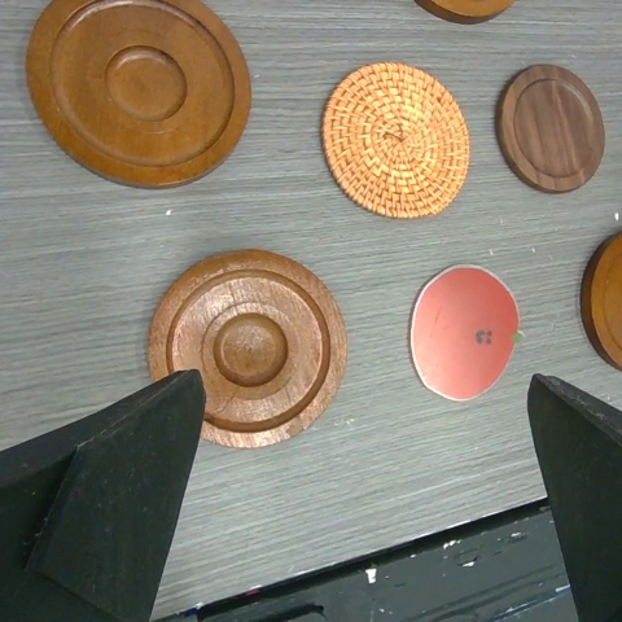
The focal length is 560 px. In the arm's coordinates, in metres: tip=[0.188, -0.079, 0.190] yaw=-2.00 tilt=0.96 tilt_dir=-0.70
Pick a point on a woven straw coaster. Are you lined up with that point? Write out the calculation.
Woven straw coaster: at (395, 132)
Going straight down, the gripper lands at: (256, 355)
Gap right in the picture ≈ 0.084 m
Gap up in the picture ≈ 0.136 m
Picture right, in the arm's axes = (cos(yaw), sin(yaw)) = (cos(-2.00), sin(-2.00)) = (-0.416, -0.909)
Picture up, in the arm's axes = (-sin(yaw), cos(yaw)) = (0.909, -0.416)
Move = gap right × picture right + gap up × picture up = 0.084 × (-0.416, -0.909) + 0.136 × (0.909, -0.416) = (0.089, -0.133) m
Target = tip + move = (0.188, -0.079) + (0.089, -0.133) = (0.277, -0.212) m
Length of the move = √(0.089² + (-0.133)²) = 0.160 m
Lined up (within 0.02 m)? 0.160 ≥ 0.02, so no
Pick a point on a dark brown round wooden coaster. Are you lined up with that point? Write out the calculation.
Dark brown round wooden coaster: at (551, 139)
Going straight down, the gripper lands at: (256, 355)
Gap right in the picture ≈ 0.201 m
Gap up in the picture ≈ 0.147 m
Picture right, in the arm's axes = (cos(yaw), sin(yaw)) = (cos(-2.00), sin(-2.00)) = (-0.416, -0.909)
Picture up, in the arm's axes = (-sin(yaw), cos(yaw)) = (0.909, -0.416)
Move = gap right × picture right + gap up × picture up = 0.201 × (-0.416, -0.909) + 0.147 × (0.909, -0.416) = (0.050, -0.244) m
Target = tip + move = (0.188, -0.079) + (0.050, -0.244) = (0.238, -0.323) m
Length of the move = √(0.050² + (-0.244)²) = 0.249 m
Lined up (within 0.02 m)? 0.249 ≥ 0.02, so no
